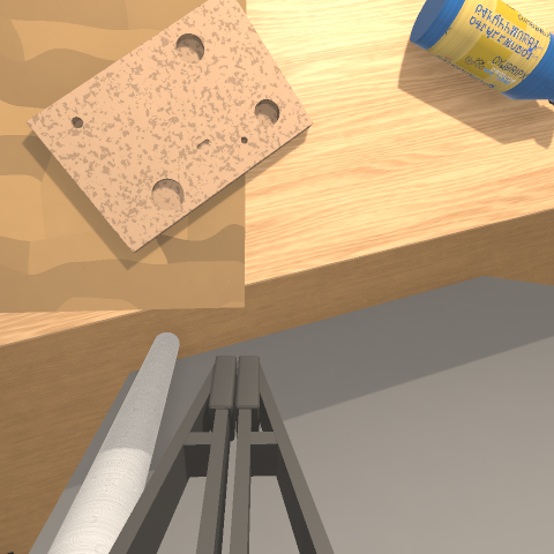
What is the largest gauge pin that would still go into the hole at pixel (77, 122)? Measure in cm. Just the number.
1
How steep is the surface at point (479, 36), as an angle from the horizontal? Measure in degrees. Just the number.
40
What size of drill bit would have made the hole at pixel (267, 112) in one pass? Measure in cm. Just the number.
2
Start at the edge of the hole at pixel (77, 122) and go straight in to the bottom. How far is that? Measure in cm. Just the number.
1
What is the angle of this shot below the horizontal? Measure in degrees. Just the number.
76
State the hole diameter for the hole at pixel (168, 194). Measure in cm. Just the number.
3
